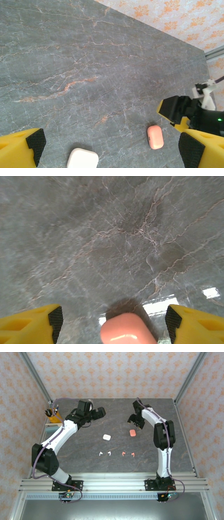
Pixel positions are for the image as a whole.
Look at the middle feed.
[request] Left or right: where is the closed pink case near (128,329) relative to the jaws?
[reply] Right
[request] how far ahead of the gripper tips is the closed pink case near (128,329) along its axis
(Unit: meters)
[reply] Approximately 0.009 m
